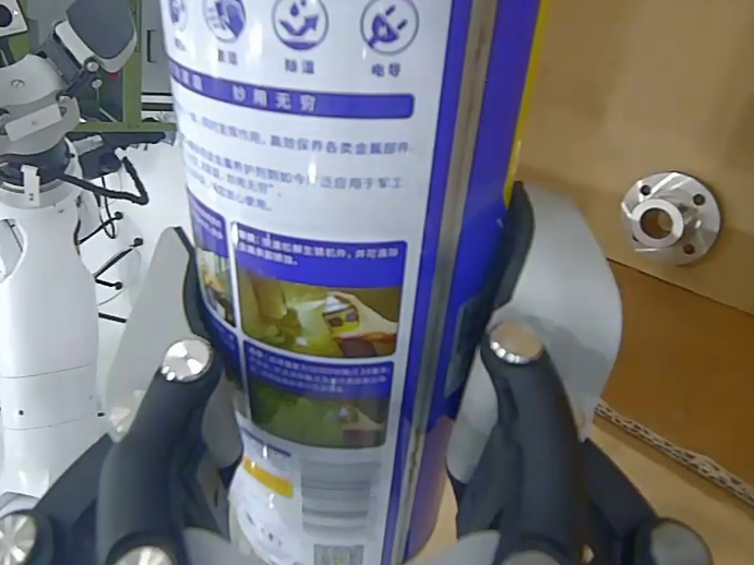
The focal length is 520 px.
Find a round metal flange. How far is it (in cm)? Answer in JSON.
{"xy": [672, 218], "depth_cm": 31.0}
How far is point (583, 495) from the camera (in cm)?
6.6
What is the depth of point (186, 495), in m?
0.073
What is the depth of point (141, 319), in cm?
9.7
